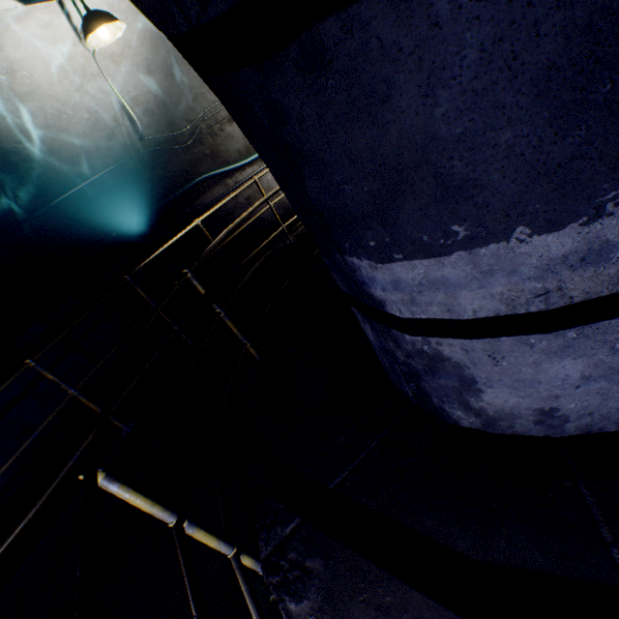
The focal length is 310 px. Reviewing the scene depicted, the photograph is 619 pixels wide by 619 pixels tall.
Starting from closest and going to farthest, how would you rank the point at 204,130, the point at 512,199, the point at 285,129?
1. the point at 512,199
2. the point at 285,129
3. the point at 204,130

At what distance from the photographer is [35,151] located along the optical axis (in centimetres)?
407

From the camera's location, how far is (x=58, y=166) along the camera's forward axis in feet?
14.3

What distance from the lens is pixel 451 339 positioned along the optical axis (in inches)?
55.7

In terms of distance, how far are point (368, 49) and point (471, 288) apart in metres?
0.84

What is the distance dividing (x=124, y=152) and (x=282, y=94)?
5.37 metres

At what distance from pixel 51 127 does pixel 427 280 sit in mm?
5354

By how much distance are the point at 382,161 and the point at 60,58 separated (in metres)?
5.00

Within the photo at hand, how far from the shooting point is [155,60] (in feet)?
15.4

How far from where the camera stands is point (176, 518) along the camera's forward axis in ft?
4.77

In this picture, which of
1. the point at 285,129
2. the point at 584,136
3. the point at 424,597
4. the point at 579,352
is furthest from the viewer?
the point at 424,597

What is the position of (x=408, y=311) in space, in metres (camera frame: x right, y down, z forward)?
(0.45, 0.01, 1.41)

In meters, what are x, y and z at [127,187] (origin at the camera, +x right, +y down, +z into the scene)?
(-3.07, -2.06, 5.21)

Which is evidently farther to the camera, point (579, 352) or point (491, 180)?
point (579, 352)

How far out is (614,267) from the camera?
3.30ft

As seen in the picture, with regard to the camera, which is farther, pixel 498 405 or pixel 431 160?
pixel 498 405

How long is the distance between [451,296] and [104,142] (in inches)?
225

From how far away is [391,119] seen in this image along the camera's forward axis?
86 cm

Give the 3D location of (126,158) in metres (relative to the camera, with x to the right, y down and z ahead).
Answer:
(-3.01, -2.49, 5.09)

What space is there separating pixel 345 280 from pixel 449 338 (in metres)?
0.59

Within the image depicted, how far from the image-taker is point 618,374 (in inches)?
51.4

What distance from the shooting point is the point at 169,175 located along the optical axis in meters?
5.66

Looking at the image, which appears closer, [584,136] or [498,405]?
[584,136]
